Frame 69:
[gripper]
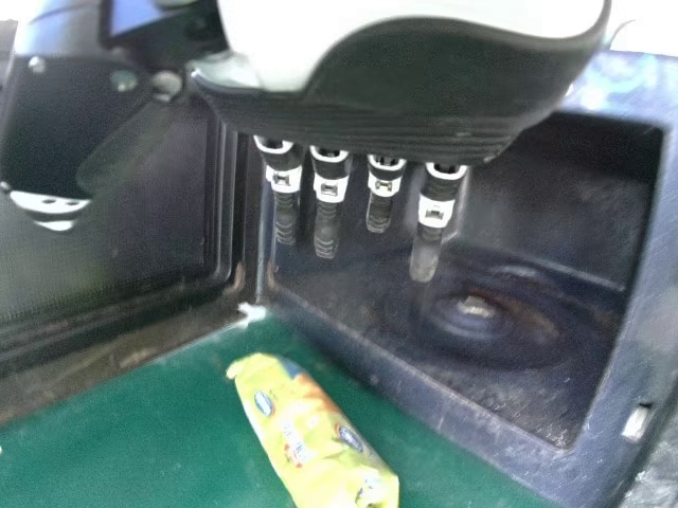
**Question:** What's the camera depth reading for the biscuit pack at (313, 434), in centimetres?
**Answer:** Approx. 19.2 cm.

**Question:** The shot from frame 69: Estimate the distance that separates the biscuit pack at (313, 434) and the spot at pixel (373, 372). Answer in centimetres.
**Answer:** Approx. 11.2 cm.

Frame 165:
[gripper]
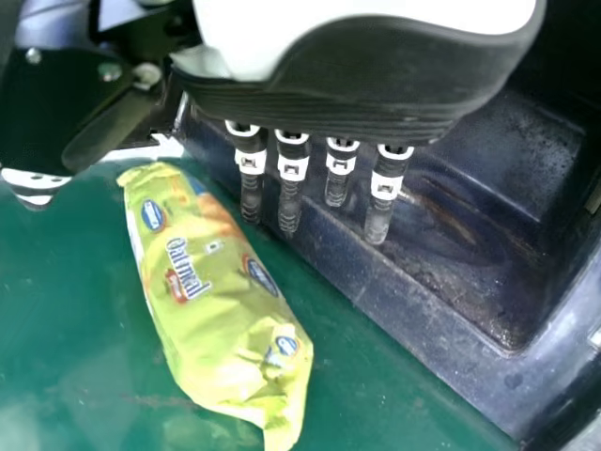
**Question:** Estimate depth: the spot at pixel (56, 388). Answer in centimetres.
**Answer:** Approx. 9.2 cm.

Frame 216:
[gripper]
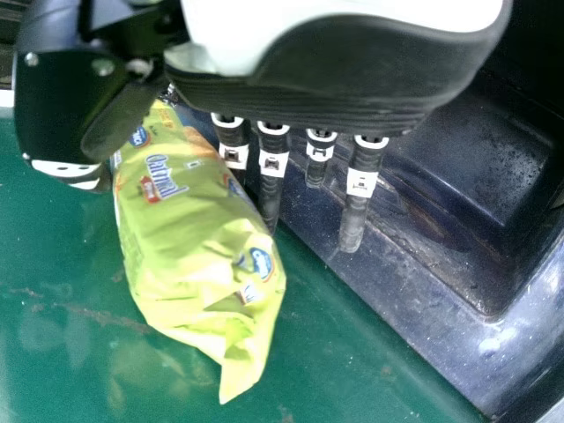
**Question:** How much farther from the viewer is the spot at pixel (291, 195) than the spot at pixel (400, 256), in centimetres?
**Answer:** Approx. 5.1 cm.

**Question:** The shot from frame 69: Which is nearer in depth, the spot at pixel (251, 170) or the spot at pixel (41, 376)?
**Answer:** The spot at pixel (41, 376).

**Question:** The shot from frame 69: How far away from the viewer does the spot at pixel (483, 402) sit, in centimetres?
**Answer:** Approx. 23.5 cm.

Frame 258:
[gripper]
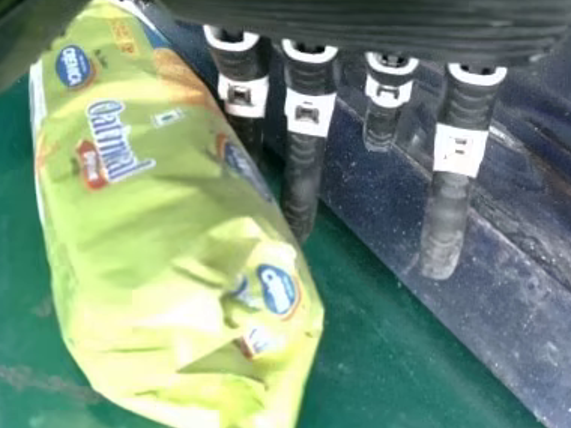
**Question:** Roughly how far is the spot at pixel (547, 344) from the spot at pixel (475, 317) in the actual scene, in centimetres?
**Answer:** Approx. 2.3 cm.

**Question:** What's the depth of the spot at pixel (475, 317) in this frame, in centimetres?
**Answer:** Approx. 15.2 cm.

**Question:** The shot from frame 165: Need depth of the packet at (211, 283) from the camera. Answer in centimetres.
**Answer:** Approx. 11.5 cm.

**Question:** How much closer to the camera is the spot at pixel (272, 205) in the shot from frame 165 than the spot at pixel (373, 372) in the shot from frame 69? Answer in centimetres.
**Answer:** 5.1 cm.

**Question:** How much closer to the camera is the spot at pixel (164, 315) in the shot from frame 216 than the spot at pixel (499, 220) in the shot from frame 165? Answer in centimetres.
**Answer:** 31.3 cm.

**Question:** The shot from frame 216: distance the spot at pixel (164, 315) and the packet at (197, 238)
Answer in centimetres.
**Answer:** Approx. 2.7 cm.

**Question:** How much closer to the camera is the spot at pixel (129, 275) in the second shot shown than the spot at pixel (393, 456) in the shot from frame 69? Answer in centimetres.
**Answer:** 8.0 cm.

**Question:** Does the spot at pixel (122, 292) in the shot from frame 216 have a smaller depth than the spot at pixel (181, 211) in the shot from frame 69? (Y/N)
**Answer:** Y.

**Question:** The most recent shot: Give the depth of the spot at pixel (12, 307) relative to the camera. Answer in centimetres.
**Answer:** Approx. 10.4 cm.

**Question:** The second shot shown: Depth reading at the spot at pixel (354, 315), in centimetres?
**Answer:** Approx. 20.3 cm.

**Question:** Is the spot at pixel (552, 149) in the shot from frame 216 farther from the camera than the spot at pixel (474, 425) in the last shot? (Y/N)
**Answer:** Y.

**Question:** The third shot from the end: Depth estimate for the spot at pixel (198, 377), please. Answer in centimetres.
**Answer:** Approx. 9.5 cm.

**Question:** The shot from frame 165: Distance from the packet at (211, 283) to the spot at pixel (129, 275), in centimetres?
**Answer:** Approx. 7.4 cm.

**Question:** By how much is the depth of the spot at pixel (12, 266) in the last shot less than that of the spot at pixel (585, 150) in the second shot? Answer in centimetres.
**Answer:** 21.8 cm.

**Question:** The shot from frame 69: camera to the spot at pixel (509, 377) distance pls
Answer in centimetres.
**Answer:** Approx. 26.9 cm.

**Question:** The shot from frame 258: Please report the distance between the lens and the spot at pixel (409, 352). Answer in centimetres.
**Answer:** Approx. 14.1 cm.

